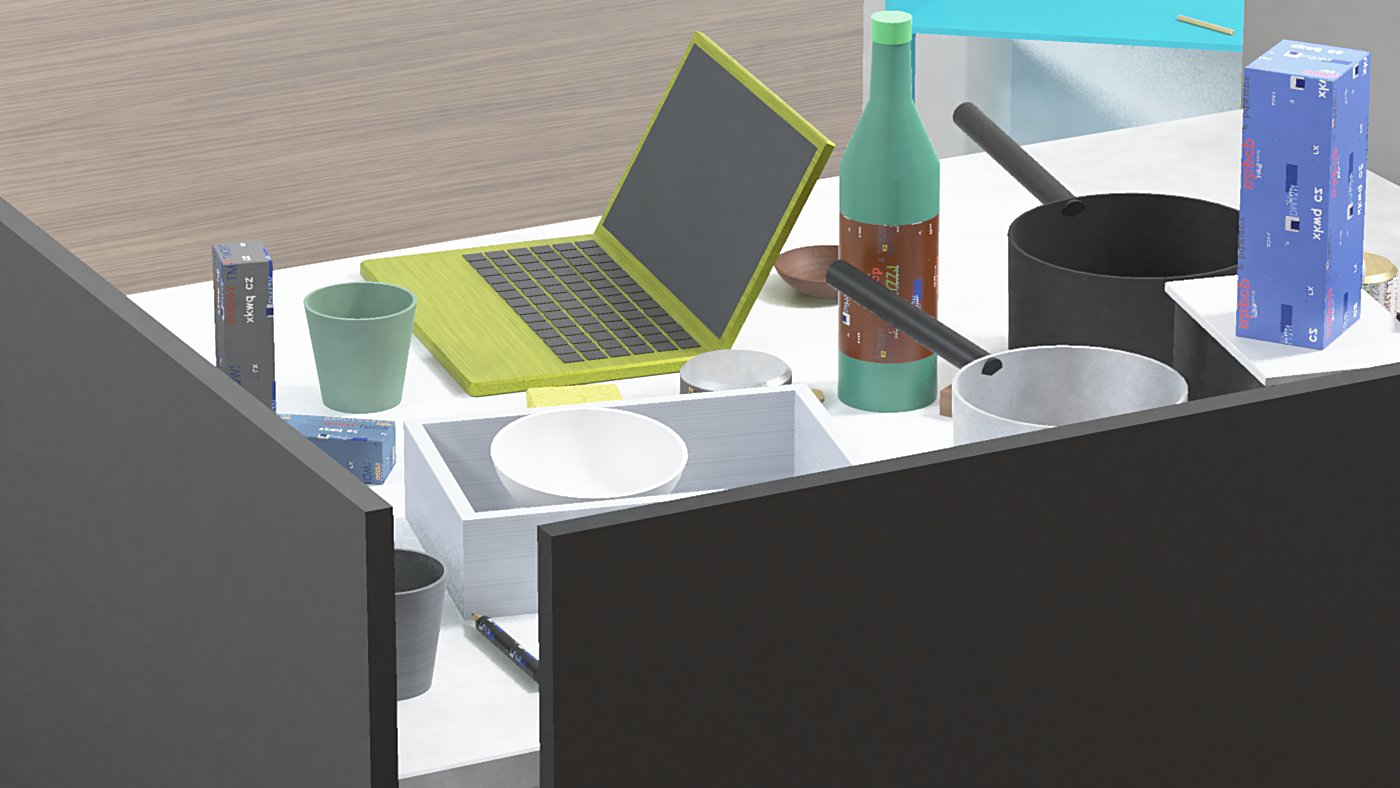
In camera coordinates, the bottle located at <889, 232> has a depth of 460cm.
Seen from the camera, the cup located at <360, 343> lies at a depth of 462cm.
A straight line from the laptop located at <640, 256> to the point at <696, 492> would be 64cm long.
